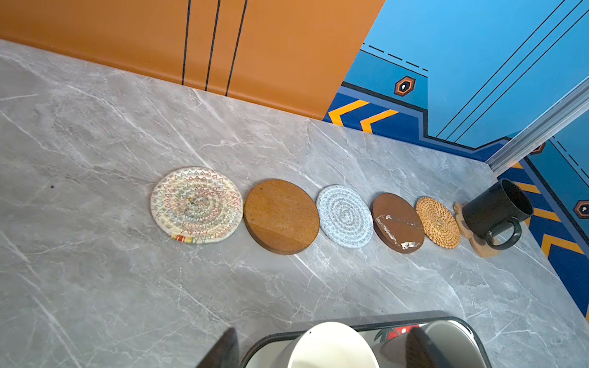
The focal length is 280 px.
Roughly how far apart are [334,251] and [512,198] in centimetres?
41.7

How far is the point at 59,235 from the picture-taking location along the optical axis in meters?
0.30

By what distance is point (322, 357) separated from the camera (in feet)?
0.88

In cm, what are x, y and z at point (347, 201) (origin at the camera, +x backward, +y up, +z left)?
(-45.7, -2.7, -9.0)

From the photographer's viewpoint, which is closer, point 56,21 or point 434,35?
point 56,21

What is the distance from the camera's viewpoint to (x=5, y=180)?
0.31 meters

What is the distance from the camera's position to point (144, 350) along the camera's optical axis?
10.62 inches

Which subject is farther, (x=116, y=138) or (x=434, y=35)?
(x=434, y=35)

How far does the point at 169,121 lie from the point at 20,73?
0.17 metres

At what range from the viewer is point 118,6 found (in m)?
0.41

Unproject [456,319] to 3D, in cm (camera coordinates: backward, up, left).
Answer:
(-38.7, -18.9, -24.3)

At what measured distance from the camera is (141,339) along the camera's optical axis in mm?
273

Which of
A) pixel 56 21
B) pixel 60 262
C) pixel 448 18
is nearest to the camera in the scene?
pixel 60 262

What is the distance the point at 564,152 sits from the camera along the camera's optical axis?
0.65m

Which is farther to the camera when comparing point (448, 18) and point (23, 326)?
point (448, 18)

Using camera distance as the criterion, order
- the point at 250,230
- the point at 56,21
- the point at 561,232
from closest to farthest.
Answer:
the point at 250,230, the point at 56,21, the point at 561,232

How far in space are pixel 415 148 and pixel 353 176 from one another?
0.25 m

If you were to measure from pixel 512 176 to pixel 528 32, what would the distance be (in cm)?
41.5

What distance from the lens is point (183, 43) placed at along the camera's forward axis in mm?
459

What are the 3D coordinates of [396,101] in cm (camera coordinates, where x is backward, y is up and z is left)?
(-59.3, 17.0, -22.8)

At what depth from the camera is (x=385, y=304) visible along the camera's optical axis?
0.38 m

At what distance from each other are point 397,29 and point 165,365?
544mm

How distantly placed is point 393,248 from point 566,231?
0.55 meters
